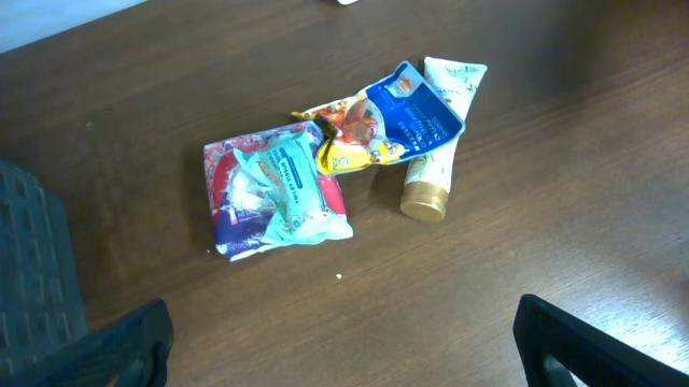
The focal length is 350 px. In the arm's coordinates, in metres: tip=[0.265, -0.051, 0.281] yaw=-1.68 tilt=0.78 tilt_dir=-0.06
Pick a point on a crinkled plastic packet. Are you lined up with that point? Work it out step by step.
Crinkled plastic packet: pixel (389, 124)
Going straight down, the gripper lands at: (356, 312)
Error right in the image ≈ 0.039 m
Error up in the image ≈ 0.203 m
Image right, in the arm's axes = (cos(yaw), sin(yaw)) = (cos(-1.68), sin(-1.68)) = (-0.109, -0.994)
Image up, in the arm's axes = (-sin(yaw), cos(yaw)) = (0.994, -0.109)
Move = error right × image right + error up × image up = 0.039 × (-0.109, -0.994) + 0.203 × (0.994, -0.109) = (0.198, -0.061) m
New position = tip + move = (0.265, -0.051) + (0.198, -0.061) = (0.463, -0.112) m
Distance to move = √(0.198² + (-0.061)²) = 0.207 m
Lined up (within 0.02 m)? 0.207 ≥ 0.02, so no
